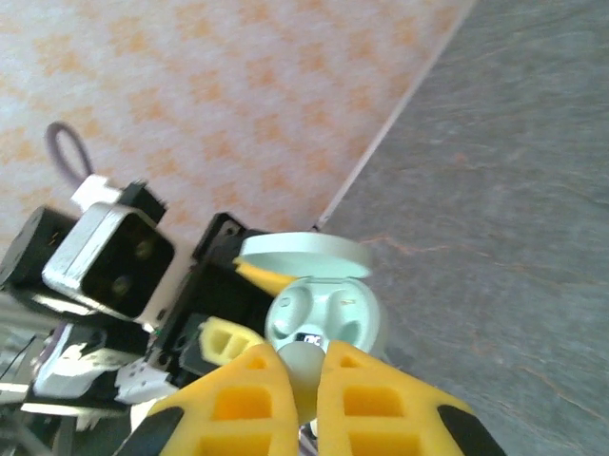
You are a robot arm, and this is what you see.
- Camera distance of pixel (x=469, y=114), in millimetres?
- ~535 millimetres
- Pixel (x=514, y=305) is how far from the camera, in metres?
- ~0.392 metres
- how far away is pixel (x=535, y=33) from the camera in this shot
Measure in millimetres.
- ~502 millimetres
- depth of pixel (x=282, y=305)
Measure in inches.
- ~6.5 inches
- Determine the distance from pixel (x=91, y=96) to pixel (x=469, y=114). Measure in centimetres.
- ~54.6 centimetres
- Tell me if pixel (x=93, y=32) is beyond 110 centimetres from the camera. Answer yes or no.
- no
